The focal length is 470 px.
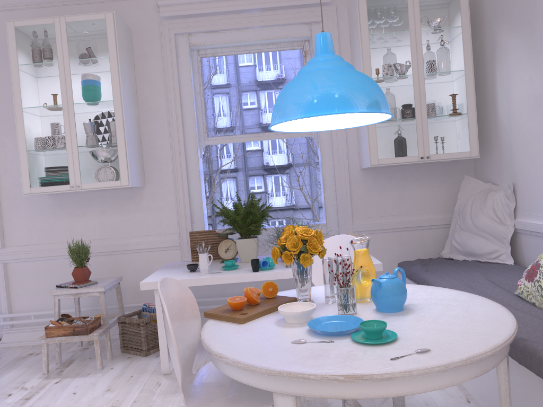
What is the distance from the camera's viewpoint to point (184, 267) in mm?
3373

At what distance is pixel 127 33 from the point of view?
3.78m

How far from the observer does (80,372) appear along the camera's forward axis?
10.4ft

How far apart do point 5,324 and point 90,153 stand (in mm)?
1665

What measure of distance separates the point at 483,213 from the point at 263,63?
2144mm

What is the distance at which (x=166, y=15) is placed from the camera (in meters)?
3.78

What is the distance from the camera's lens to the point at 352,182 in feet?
12.8

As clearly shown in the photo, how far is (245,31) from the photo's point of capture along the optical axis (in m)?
3.91

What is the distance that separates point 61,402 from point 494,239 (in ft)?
9.88

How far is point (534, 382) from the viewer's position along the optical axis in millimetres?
1765

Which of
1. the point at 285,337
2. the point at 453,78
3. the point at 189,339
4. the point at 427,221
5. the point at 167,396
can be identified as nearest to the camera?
the point at 285,337

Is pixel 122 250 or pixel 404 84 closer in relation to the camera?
pixel 404 84

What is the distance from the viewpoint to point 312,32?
390cm

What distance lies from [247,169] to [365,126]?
3851 millimetres

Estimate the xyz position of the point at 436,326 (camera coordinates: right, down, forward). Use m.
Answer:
(0.55, 0.41, 1.58)

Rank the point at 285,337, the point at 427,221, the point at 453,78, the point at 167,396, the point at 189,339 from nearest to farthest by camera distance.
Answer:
the point at 285,337, the point at 189,339, the point at 167,396, the point at 453,78, the point at 427,221

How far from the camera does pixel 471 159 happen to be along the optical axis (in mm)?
3889

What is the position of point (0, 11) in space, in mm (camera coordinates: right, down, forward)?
(-2240, -1586, 3891)

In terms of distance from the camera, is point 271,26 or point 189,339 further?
point 271,26

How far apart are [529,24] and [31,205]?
12.9 feet

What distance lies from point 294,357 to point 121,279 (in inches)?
104

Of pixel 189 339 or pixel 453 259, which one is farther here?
pixel 453 259

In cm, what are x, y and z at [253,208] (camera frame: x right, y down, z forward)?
(-12, 3, 328)
